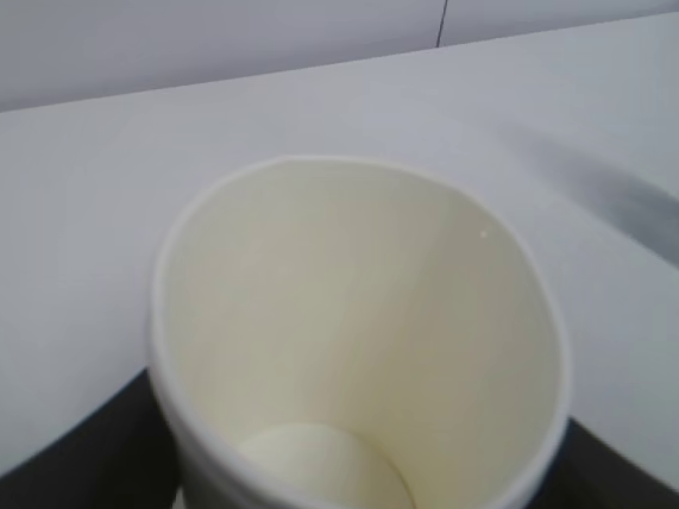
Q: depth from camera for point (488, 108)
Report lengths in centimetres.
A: It's about 39 cm away.
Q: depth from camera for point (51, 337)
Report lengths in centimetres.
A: It's about 19 cm away.
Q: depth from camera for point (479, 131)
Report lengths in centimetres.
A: It's about 36 cm away.
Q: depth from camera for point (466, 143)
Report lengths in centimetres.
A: It's about 34 cm away.
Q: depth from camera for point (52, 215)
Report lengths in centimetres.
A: It's about 24 cm away.
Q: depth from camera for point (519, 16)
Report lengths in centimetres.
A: It's about 52 cm away.
